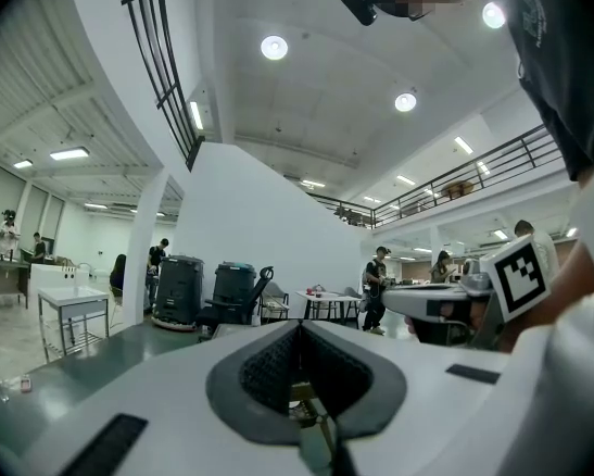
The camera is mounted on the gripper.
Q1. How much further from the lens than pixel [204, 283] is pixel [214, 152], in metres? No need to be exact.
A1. 0.5 m

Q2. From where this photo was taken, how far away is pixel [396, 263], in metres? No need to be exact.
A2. 8.2 m

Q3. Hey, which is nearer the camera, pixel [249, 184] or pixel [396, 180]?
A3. Pixel [249, 184]

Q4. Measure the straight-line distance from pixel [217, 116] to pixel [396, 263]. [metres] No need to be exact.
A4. 10.0 m

